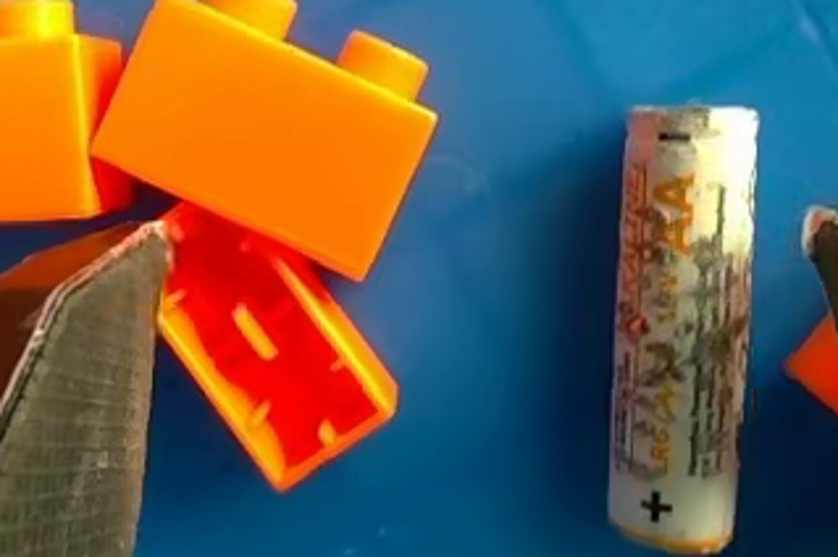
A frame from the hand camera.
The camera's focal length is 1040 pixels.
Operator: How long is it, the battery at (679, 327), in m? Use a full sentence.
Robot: The maximum extent of the battery at (679, 327) is roughly 0.047 meters.
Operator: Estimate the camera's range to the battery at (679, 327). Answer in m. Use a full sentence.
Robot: The camera is separated from the battery at (679, 327) by 0.108 meters.
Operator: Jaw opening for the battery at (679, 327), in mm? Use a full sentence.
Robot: The battery at (679, 327) has a width of 13 millimeters.
